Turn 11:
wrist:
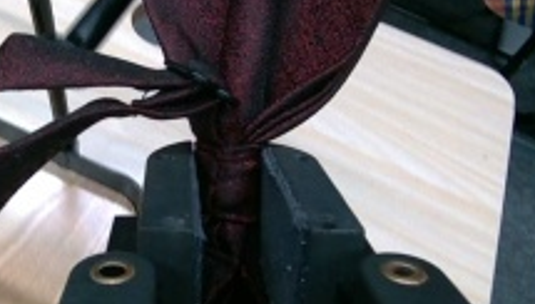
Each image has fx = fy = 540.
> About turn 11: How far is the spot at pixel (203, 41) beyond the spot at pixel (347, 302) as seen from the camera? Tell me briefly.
Around 21 mm deeper.
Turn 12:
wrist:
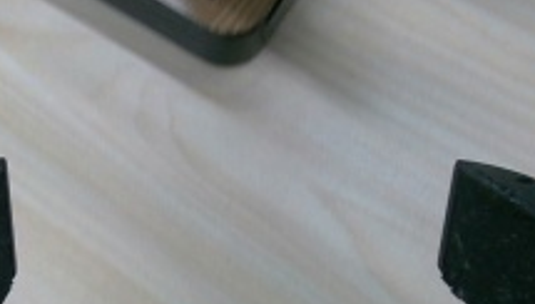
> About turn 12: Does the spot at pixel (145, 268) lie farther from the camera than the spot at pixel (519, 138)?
no
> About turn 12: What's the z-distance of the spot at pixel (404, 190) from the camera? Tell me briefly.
Roughly 227 mm from the viewpoint.
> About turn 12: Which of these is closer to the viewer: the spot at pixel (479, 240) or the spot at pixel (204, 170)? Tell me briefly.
the spot at pixel (479, 240)
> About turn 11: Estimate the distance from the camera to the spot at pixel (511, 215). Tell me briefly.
It's 1206 mm away.
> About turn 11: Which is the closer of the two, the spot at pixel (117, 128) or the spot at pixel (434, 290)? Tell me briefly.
The spot at pixel (434, 290) is closer to the camera.
